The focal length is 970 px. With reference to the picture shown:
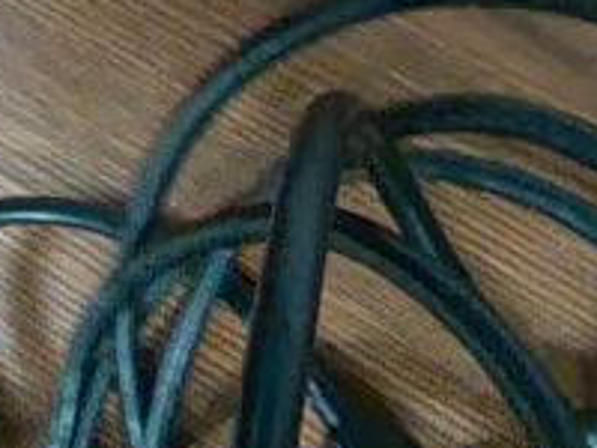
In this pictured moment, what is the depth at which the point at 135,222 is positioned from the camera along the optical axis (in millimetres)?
184

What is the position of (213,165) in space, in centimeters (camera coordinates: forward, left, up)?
(18.8, 1.7, 1.1)

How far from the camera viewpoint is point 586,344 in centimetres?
17.4

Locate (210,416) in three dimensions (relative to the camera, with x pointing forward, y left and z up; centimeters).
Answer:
(18.5, 1.7, -3.7)

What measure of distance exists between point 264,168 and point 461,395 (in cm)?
5.6

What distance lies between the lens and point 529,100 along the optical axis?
0.588ft

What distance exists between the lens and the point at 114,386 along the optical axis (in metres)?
0.187

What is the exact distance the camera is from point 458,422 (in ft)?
0.581

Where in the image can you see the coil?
[541,374]

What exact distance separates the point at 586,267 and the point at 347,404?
49 millimetres

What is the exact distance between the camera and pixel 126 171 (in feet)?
0.628

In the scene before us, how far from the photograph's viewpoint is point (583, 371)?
174 mm

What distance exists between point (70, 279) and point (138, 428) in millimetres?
34

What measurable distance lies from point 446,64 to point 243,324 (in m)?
0.061

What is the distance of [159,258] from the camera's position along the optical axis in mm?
174
